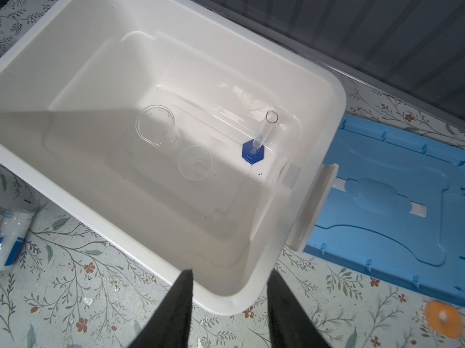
> If you swept your gaze across the photo from one side edge to the other, which edge, left or right, should you start from to reach the white bin at <309, 75> as early as possible?
Right.
> If this photo were flipped vertically, would the orange disc at <443, 319> appear on the left or right side of the gripper?
Right.
> If the hand sits mid-frame, which side of it, left or right, has less room to spare because of the orange disc at <443, 319>?
Right.
